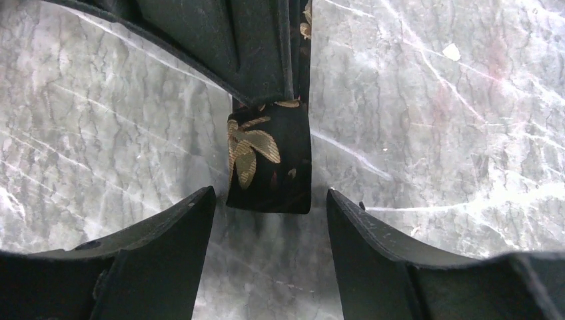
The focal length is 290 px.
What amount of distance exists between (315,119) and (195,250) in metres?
0.091

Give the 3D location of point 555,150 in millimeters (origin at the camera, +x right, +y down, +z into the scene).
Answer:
(149, -6, 155)

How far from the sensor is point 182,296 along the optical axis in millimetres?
102

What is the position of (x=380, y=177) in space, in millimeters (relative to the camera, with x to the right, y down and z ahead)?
(53, 9, 155)

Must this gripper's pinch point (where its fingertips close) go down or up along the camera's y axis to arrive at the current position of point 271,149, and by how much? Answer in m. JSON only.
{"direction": "up", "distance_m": 0.023}

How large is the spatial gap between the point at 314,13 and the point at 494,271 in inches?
6.48

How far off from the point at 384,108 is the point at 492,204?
7.7 cm

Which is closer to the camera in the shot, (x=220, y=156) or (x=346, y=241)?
(x=346, y=241)

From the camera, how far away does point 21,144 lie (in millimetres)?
161

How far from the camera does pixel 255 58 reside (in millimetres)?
122

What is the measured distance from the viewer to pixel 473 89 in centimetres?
16.0

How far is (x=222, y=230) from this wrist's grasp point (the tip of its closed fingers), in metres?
0.032

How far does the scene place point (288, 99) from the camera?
134 millimetres

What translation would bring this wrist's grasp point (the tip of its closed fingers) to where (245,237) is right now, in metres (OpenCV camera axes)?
(-0.013, 0.023, 0.003)

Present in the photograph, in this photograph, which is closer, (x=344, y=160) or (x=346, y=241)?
(x=346, y=241)

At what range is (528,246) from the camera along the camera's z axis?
0.491ft

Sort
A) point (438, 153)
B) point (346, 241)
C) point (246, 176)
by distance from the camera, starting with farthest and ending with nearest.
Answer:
1. point (438, 153)
2. point (246, 176)
3. point (346, 241)

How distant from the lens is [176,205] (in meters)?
0.115

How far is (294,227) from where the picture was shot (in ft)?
0.501

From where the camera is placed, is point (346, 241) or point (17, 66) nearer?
point (346, 241)

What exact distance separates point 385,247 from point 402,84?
0.374 feet

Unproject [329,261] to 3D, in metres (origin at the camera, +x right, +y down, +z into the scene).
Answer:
(0.025, 0.052, 0.151)

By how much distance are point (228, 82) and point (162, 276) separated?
83 millimetres

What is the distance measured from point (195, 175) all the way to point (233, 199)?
32 millimetres

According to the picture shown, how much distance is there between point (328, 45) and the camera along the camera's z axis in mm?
165

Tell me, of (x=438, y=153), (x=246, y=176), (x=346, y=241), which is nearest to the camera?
(x=346, y=241)

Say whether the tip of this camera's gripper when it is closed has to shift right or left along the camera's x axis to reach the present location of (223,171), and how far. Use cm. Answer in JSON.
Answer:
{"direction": "left", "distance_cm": 2.6}
